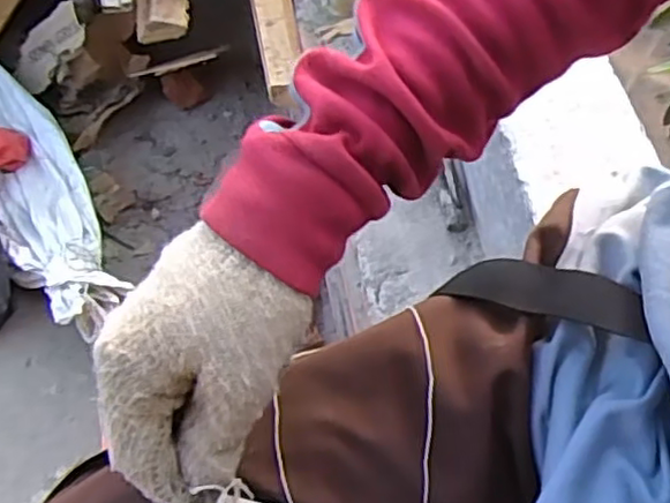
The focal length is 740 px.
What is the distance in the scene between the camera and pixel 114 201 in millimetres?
1231

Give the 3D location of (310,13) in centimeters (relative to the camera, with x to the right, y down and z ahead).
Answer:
(-3.0, -29.7, 92.5)

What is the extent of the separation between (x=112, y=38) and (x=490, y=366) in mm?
1076

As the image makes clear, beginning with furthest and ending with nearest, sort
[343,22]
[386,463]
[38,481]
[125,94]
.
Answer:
[125,94]
[38,481]
[343,22]
[386,463]

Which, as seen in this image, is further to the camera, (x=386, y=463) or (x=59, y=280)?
(x=59, y=280)

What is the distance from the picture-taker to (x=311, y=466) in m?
0.333

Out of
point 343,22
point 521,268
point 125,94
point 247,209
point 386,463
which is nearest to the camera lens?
point 247,209

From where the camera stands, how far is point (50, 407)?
110.5 cm

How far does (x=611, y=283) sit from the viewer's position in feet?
1.106

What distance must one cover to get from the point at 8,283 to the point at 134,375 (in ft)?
2.992

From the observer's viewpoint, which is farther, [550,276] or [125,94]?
[125,94]

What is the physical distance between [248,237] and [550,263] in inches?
6.67

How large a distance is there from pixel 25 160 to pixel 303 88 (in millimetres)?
994

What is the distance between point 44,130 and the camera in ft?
3.865

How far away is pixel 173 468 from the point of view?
0.296 meters

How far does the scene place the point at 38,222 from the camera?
1.087 m

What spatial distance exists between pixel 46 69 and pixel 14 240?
30.8 cm

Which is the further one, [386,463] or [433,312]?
[433,312]

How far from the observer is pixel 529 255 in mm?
380

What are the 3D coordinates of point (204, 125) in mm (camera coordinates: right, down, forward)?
(-229, -222, 1309)

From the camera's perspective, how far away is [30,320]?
112.7 centimetres

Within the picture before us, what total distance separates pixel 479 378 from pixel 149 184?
100.7 centimetres

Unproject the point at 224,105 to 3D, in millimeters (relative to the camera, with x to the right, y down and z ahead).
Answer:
(-197, -260, 1324)
